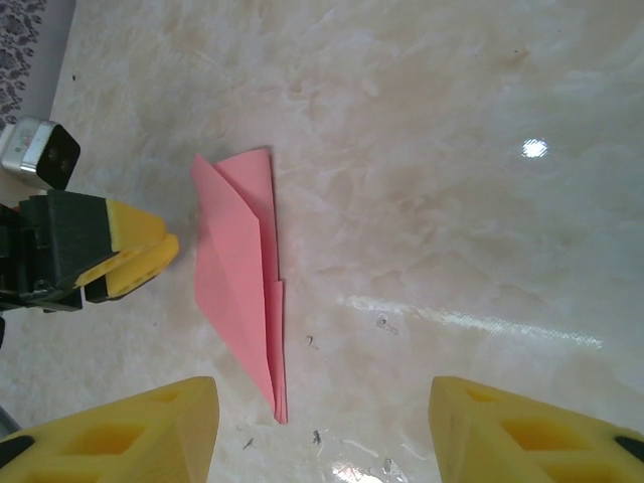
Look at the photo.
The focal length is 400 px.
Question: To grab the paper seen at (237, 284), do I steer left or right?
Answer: left

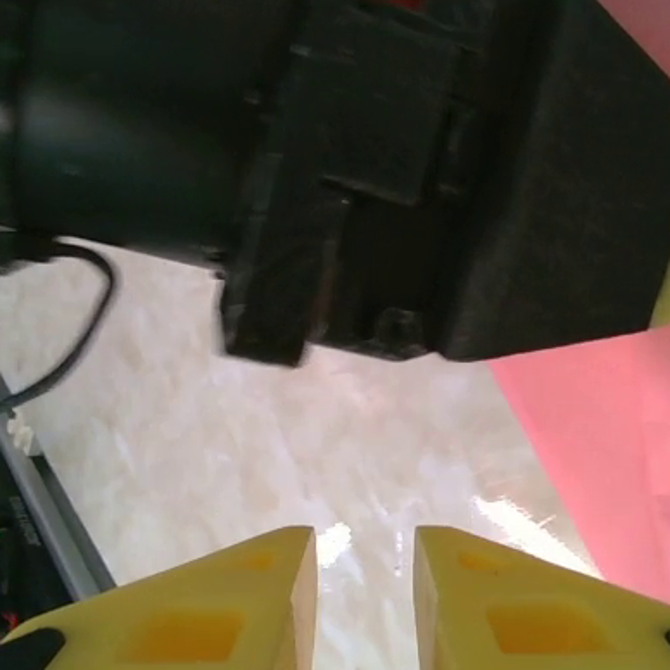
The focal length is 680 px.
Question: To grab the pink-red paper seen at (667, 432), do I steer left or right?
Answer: right

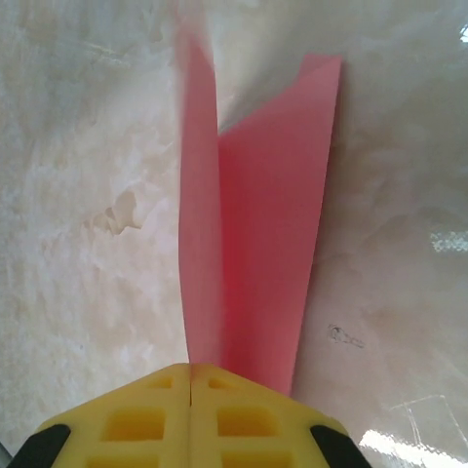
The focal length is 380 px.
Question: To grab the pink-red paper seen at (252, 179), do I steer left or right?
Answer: right

